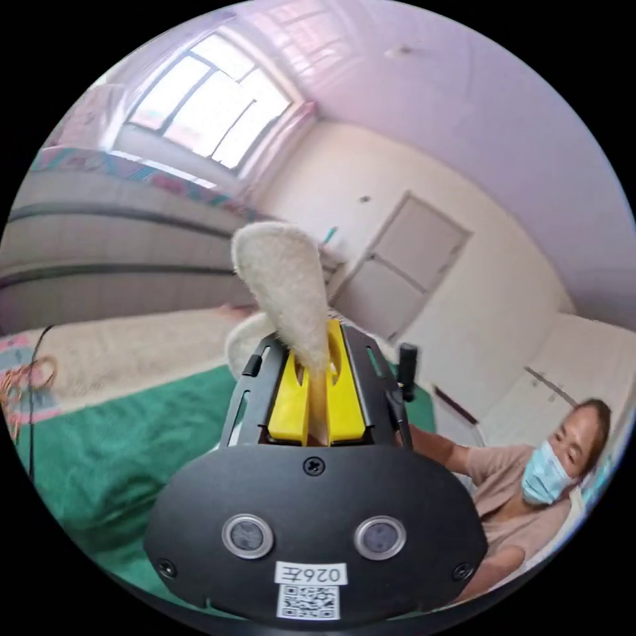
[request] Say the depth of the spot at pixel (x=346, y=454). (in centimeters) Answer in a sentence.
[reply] The camera is separated from the spot at pixel (x=346, y=454) by 4.8 centimeters.
